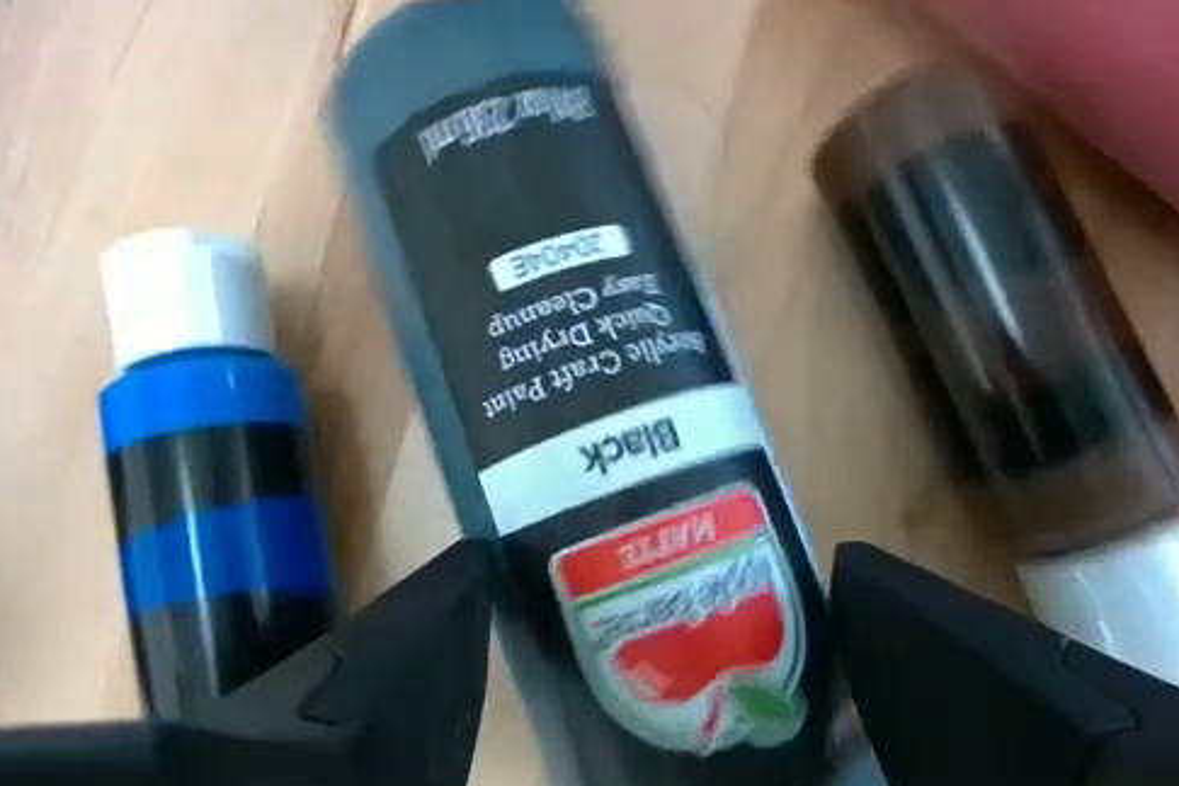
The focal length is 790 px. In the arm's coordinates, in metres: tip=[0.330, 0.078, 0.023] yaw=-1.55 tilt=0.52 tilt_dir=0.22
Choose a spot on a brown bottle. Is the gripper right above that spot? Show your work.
Brown bottle: pixel (1012, 391)
Where the gripper would land: (676, 581)
Offset right in the picture ≈ 0.049 m
Offset up in the picture ≈ 0.027 m
Picture right, in the arm's axes = (cos(yaw), sin(yaw)) = (cos(-1.55), sin(-1.55)) = (0.021, -1.000)
Picture up, in the arm's axes = (-sin(yaw), cos(yaw)) = (1.000, 0.021)
Move = offset right · picture right + offset up · picture up = 0.049 · (0.021, -1.000) + 0.027 · (1.000, 0.021) = (0.028, -0.048) m
Goal = tip + move = (0.330, 0.078) + (0.028, -0.048) = (0.358, 0.030) m
Distance to move = √(0.028² + (-0.048)²) = 0.056 m
Lined up (within 0.02 m)? 0.056 ≥ 0.02, so no
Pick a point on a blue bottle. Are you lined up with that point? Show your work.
Blue bottle: pixel (207, 474)
Where the gripper would land: (676, 581)
Offset right in the picture ≈ -0.072 m
Offset up in the picture ≈ 0.015 m
Picture right, in the arm's axes = (cos(yaw), sin(yaw)) = (cos(-1.55), sin(-1.55)) = (0.021, -1.000)
Picture up, in the arm's axes = (-sin(yaw), cos(yaw)) = (1.000, 0.021)
Move = offset right · picture right + offset up · picture up = -0.072 · (0.021, -1.000) + 0.015 · (1.000, 0.021) = (0.013, 0.072) m
Goal = tip + move = (0.330, 0.078) + (0.013, 0.072) = (0.343, 0.150) m
Distance to move = √(0.013² + 0.072²) = 0.073 m
Lined up (within 0.02 m)? 0.073 ≥ 0.02, so no
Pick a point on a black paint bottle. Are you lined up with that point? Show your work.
Black paint bottle: pixel (578, 437)
Where the gripper would land: (676, 581)
Offset right in the picture ≈ -0.012 m
Offset up in the picture ≈ 0.018 m
Picture right, in the arm's axes = (cos(yaw), sin(yaw)) = (cos(-1.55), sin(-1.55)) = (0.021, -1.000)
Picture up, in the arm's axes = (-sin(yaw), cos(yaw)) = (1.000, 0.021)
Move = offset right · picture right + offset up · picture up = -0.012 · (0.021, -1.000) + 0.018 · (1.000, 0.021) = (0.018, 0.012) m
Goal = tip + move = (0.330, 0.078) + (0.018, 0.012) = (0.348, 0.090) m
Distance to move = √(0.018² + 0.012²) = 0.022 m
Lined up (within 0.02 m)? 0.022 ≥ 0.02, so no
